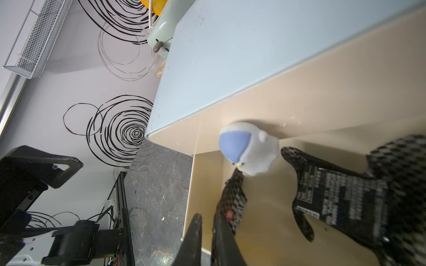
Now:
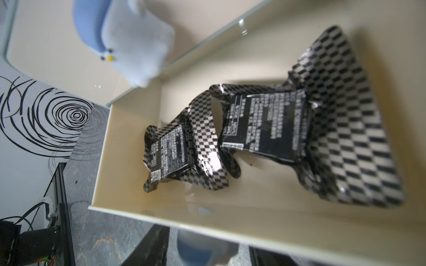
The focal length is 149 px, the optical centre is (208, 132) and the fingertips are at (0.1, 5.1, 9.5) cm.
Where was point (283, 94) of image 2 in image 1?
[362, 179]
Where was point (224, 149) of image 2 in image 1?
[298, 212]
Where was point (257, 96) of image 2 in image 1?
[333, 172]
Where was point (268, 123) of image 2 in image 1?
[346, 202]
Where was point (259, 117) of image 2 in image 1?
[336, 194]
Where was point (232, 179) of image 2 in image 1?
[305, 240]
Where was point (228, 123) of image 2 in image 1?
[302, 189]
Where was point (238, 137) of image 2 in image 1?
[313, 206]
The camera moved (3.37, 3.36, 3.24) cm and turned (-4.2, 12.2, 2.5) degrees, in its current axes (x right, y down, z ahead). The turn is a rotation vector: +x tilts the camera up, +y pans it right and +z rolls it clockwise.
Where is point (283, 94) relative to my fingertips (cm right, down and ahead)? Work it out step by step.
Match in image 1: (362, 179)
Lens distortion: small, but non-square pixels can throw off triangulation
Depth by eye ~ 7.7 cm
Right of the camera ~ 3.9 cm
Down from the camera ~ -1.8 cm
From the fingertips = (right, down, depth) - fingertips = (3.9, -1.8, 7.7) - (0.1, 5.1, 9.5) = (3.8, -6.9, -1.8) cm
Would the fingertips close on that exact spot? no
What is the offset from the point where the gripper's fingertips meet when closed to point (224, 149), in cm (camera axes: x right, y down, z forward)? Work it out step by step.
Match in image 1: (298, 212)
Lens distortion: small, but non-square pixels can throw off triangulation
Depth by eye ~ 9.1 cm
Right of the camera = (x - centre x) * depth / focal length = (224 - 208) * 9.1 / 149 = 1.0 cm
Down from the camera = (y - centre y) * depth / focal length = (149 - 132) * 9.1 / 149 = 1.0 cm
From the fingertips = (right, down, depth) - fingertips = (1.0, 1.0, 9.1) - (0.1, 5.1, 9.5) = (0.9, -4.1, -0.4) cm
Would the fingertips close on that exact spot? no
